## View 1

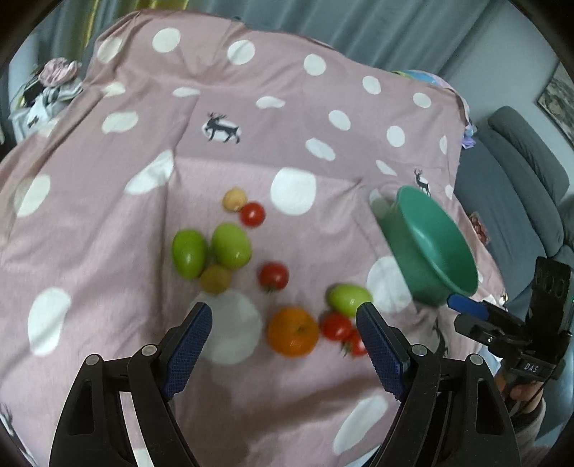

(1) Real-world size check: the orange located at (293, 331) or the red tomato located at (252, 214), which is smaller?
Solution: red tomato
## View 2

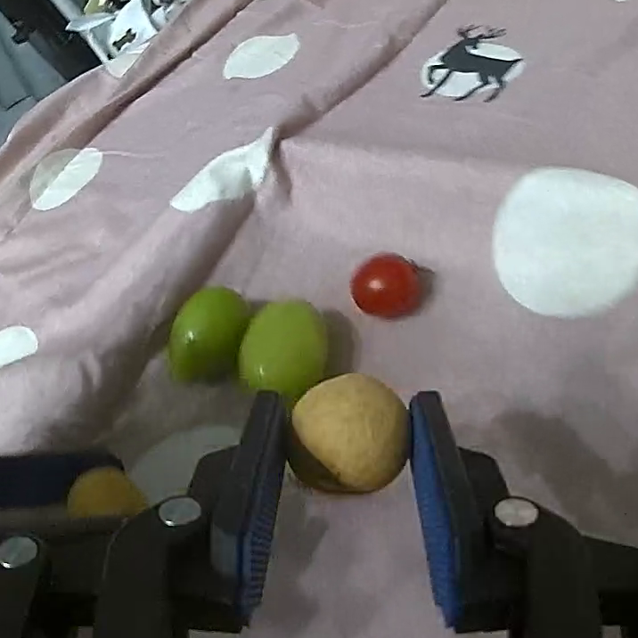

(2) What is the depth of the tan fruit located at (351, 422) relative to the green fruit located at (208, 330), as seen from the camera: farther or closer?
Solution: closer
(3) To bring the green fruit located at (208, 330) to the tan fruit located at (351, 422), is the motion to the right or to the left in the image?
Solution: right
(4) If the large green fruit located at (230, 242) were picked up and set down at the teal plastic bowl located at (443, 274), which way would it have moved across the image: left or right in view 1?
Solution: right
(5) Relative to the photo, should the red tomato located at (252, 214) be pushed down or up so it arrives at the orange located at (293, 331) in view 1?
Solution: down
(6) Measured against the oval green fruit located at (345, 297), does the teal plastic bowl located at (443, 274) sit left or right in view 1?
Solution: right
